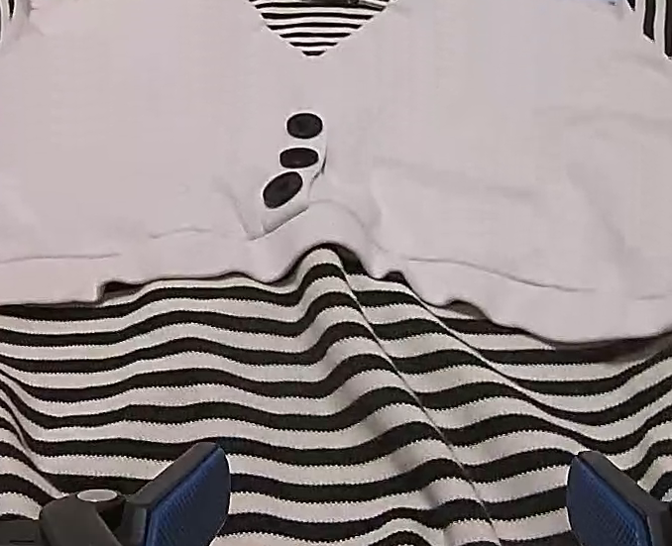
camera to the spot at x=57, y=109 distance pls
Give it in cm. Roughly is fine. 45cm.
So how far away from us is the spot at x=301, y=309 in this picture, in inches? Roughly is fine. 12in.
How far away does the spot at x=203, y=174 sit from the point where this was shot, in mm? 382mm.
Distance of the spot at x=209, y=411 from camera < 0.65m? Yes.
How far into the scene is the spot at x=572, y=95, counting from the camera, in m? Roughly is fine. 0.42m.
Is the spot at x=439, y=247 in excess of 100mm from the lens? Yes.
